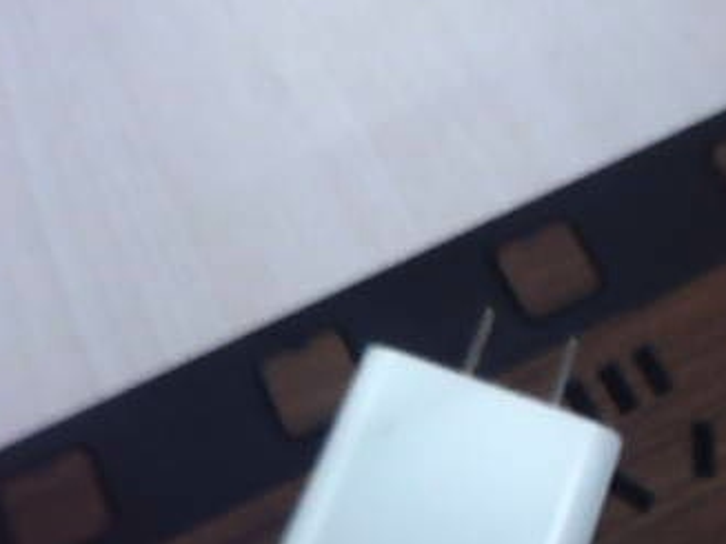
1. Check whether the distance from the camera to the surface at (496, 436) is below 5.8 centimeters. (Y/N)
N.
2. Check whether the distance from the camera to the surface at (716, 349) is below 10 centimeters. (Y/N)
N.
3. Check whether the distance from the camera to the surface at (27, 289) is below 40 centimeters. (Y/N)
Y.
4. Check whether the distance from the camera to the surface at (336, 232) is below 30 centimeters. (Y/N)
Y.
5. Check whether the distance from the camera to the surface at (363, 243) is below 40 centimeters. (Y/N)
Y.
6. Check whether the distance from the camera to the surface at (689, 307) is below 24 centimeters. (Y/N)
Y.
